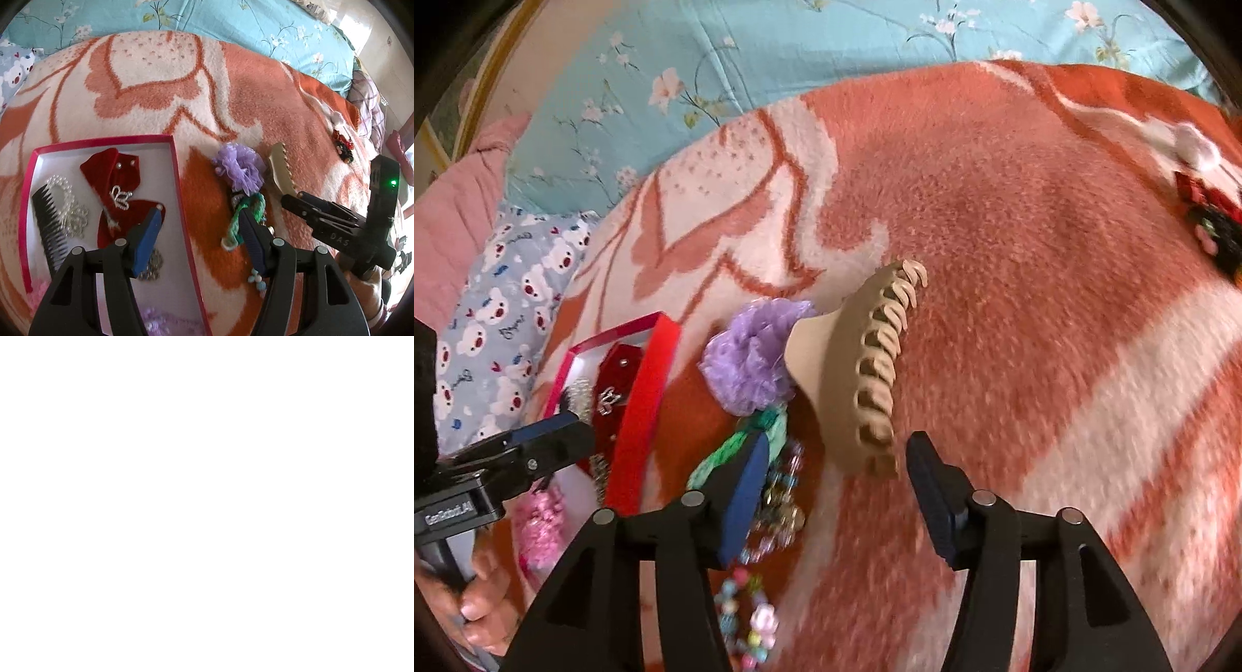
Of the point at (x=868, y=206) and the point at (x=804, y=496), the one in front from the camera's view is the point at (x=804, y=496).
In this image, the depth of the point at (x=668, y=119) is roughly 31.4 centimeters.
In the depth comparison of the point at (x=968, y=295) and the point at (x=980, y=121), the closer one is the point at (x=968, y=295).
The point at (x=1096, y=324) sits 11.0 centimeters from the camera.
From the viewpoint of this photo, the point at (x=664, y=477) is 18.5 centimeters away.
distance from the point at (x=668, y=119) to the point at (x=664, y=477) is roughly 45.2 centimeters
